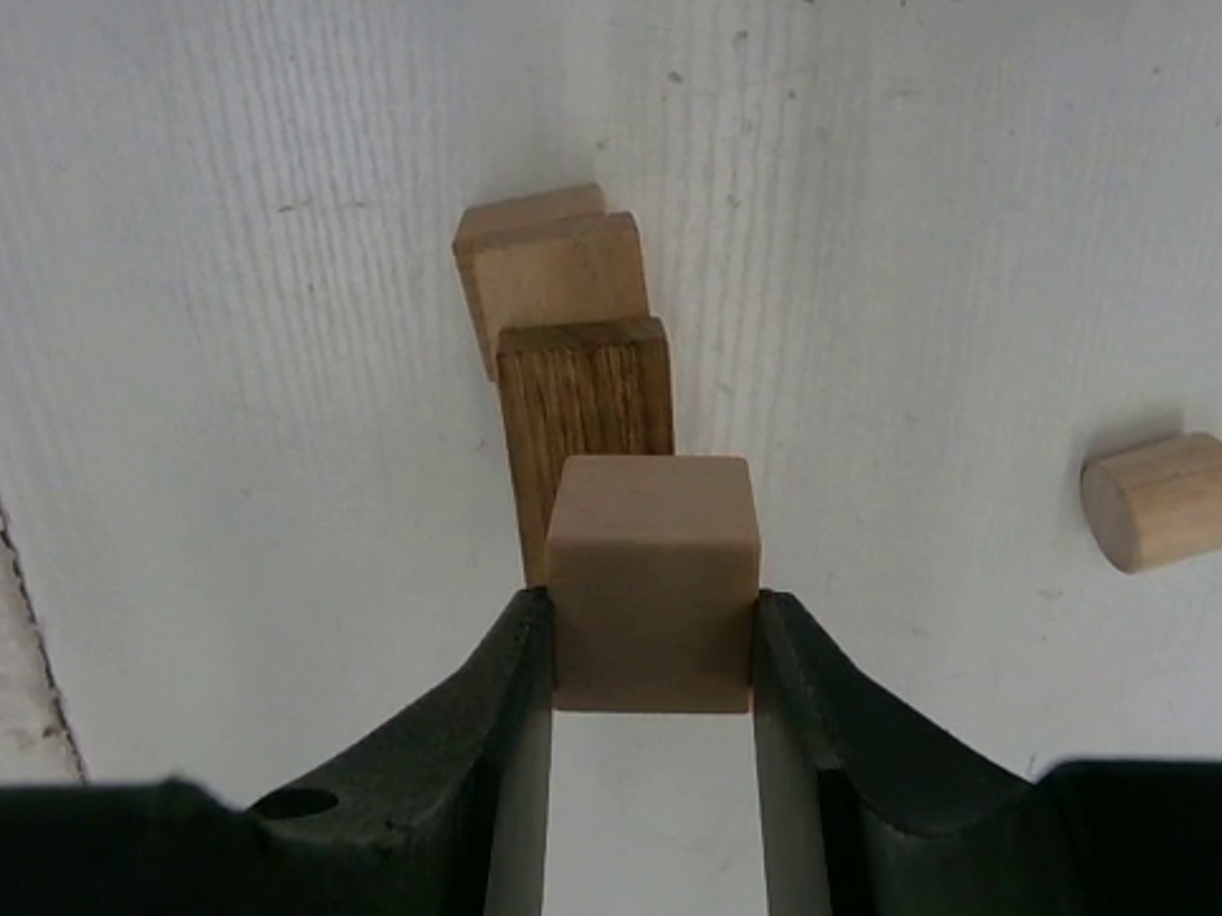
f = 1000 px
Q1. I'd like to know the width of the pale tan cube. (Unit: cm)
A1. 2.9 centimeters

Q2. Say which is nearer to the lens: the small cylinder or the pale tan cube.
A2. the pale tan cube

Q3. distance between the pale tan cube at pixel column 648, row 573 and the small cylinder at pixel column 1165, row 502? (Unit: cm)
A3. 15.6 centimeters

